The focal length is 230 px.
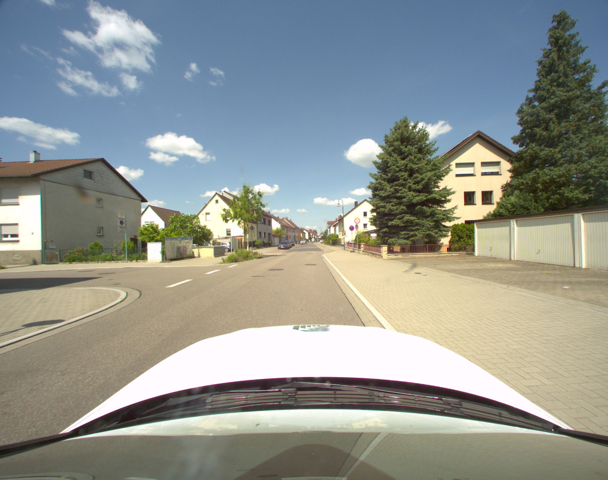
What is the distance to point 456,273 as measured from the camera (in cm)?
876

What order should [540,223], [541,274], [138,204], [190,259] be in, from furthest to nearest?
1. [138,204]
2. [190,259]
3. [540,223]
4. [541,274]

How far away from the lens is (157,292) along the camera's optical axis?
291 inches

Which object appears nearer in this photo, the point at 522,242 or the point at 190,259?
the point at 522,242

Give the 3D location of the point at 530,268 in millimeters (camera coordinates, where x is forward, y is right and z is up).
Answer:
(9243, 9036, -1199)

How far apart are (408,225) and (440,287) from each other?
36.2ft

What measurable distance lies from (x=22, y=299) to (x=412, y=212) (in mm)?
19228

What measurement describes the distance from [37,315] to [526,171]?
25.3 meters

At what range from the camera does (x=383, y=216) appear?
17654 millimetres

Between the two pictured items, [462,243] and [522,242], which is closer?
[522,242]

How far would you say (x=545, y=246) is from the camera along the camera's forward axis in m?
10.5

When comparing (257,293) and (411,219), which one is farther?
(411,219)

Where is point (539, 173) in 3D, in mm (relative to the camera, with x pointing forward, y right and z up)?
(14370, 14629, 4089)

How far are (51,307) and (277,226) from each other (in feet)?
225

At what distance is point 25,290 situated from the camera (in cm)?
861

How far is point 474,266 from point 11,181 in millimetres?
33878

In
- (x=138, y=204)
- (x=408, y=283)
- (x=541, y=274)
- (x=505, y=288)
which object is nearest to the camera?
(x=505, y=288)

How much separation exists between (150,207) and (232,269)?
3851 centimetres

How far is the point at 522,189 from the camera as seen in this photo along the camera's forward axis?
15621mm

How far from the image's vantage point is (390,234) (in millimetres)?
17337

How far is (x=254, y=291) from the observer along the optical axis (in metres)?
6.92

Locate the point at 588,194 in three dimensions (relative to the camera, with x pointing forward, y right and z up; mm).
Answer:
(13437, 16539, 2586)

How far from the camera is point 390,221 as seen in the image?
17193mm
